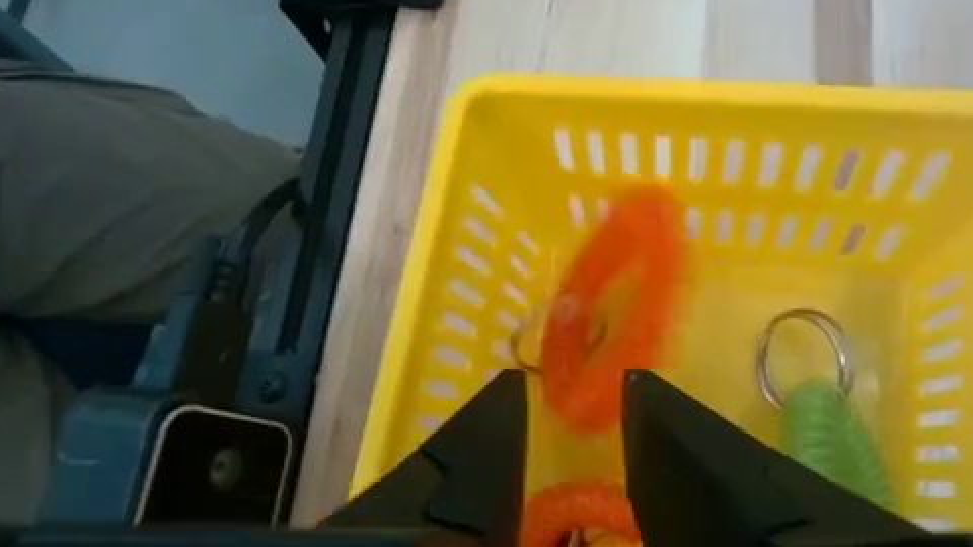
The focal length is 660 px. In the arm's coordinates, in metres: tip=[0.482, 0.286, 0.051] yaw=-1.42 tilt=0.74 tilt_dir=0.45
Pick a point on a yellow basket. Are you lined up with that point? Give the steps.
Yellow basket: pixel (909, 209)
Where the gripper would land if lowered straight down: (607, 427)
Error right in the picture ~ 0.065 m
Error up in the picture ~ 0.039 m
Picture right, in the arm's axes = (cos(yaw), sin(yaw)) = (cos(-1.42), sin(-1.42)) = (0.150, -0.989)
Picture up, in the arm's axes = (-sin(yaw), cos(yaw)) = (0.989, 0.150)
Move = error right * picture right + error up * picture up = 0.065 * (0.150, -0.989) + 0.039 * (0.989, 0.150) = (0.048, -0.058) m
Target = tip + move = (0.482, 0.286) + (0.048, -0.058) = (0.530, 0.228) m
Length of the move = sqrt(0.048**2 + (-0.058)**2) = 0.075 m
Lined up (within 0.02 m)? 0.075 >= 0.02, so no
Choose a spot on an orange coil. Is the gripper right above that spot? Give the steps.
Orange coil: pixel (635, 246)
Where the gripper would land if lowered straight down: (607, 427)
Error right in the picture ~ 0.009 m
Error up in the picture ~ 0.040 m
Picture right, in the arm's axes = (cos(yaw), sin(yaw)) = (cos(-1.42), sin(-1.42)) = (0.150, -0.989)
Picture up, in the arm's axes = (-sin(yaw), cos(yaw)) = (0.989, 0.150)
Move = error right * picture right + error up * picture up = 0.009 * (0.150, -0.989) + 0.040 * (0.989, 0.150) = (0.041, -0.003) m
Target = tip + move = (0.482, 0.286) + (0.041, -0.003) = (0.523, 0.283) m
Length of the move = sqrt(0.041**2 + (-0.003)**2) = 0.041 m
Lined up (within 0.02 m)? 0.041 >= 0.02, so no
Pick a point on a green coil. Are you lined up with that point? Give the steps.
Green coil: pixel (828, 442)
Where the gripper would land if lowered straight down: (607, 427)
Error right in the picture ~ 0.045 m
Error up in the picture ~ -0.006 m
Picture right, in the arm's axes = (cos(yaw), sin(yaw)) = (cos(-1.42), sin(-1.42)) = (0.150, -0.989)
Picture up, in the arm's axes = (-sin(yaw), cos(yaw)) = (0.989, 0.150)
Move = error right * picture right + error up * picture up = 0.045 * (0.150, -0.989) + (-0.006) * (0.989, 0.150) = (0.001, -0.045) m
Target = tip + move = (0.482, 0.286) + (0.001, -0.045) = (0.483, 0.241) m
Length of the move = sqrt(0.001**2 + (-0.045)**2) = 0.045 m
Lined up (within 0.02 m)? 0.045 >= 0.02, so no
